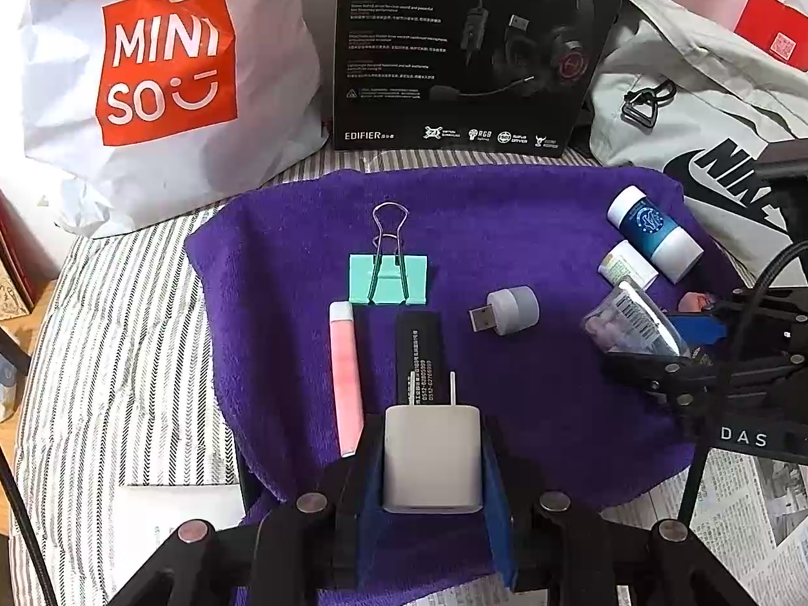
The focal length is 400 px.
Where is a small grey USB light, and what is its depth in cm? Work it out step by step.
Pixel: (510, 311)
Opposite edges: (471, 320), (537, 303)
Size in the image = sqrt((537 - 471)**2 + (320 - 303)**2) = 68 px
True size ~ 3.6 cm
Distance from the camera = focal length * true size / size in the image = 400 * 3.6 / 68 = 21.2 cm
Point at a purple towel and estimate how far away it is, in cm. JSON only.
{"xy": [270, 258], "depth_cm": 20.6}
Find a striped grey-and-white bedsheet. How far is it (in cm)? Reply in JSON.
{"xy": [120, 398], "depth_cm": 16.8}
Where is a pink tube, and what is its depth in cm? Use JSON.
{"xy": [342, 319], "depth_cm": 18.8}
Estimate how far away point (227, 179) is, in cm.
22.7
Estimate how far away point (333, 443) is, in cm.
17.0
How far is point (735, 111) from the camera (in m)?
0.23
